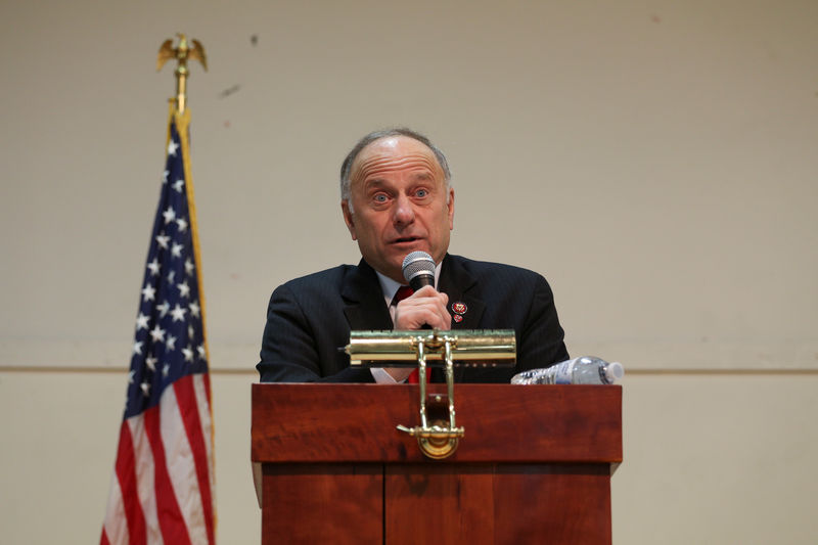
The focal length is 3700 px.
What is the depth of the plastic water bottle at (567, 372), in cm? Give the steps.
Opposite edges: (513, 377), (623, 375)
True size ≈ 14.9 cm
Size in the image = sqrt((623 - 513)^2 + (377 - 375)^2) = 110 px
Depth = focal length * true size / size in the image = 3700 * 14.9 / 110 = 501.2 cm
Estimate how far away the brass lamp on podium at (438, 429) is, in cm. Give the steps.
Opposite edges: (344, 352), (517, 352)
True size ≈ 23.1 cm
Size in the image = 517 - 344 = 173 px
Depth = focal length * true size / size in the image = 3700 * 23.1 / 173 = 494.0 cm
